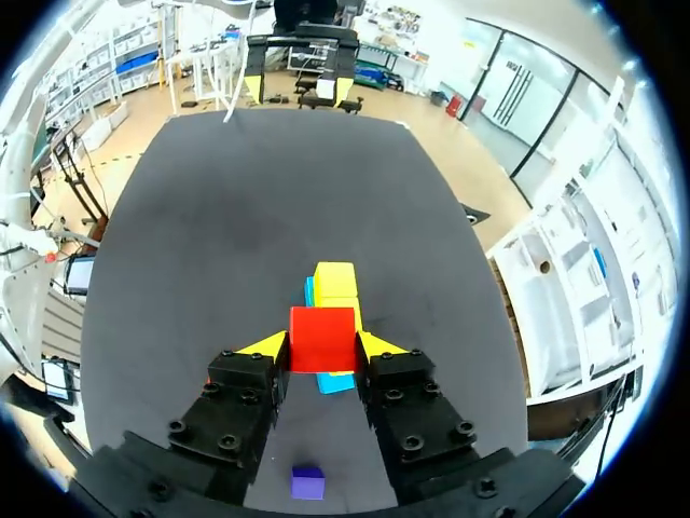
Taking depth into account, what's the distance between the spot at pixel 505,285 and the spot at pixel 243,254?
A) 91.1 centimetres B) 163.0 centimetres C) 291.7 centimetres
B
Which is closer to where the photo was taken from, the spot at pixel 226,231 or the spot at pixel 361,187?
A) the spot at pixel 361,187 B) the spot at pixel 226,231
B
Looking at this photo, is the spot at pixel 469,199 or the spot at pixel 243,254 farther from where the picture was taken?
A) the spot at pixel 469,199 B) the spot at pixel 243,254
A
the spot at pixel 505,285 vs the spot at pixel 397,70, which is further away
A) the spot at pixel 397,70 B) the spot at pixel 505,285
A
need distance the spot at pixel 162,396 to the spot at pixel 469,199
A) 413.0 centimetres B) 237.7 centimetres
B
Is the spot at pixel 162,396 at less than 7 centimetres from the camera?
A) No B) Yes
A
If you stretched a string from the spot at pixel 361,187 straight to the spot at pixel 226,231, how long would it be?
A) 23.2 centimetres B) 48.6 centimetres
A
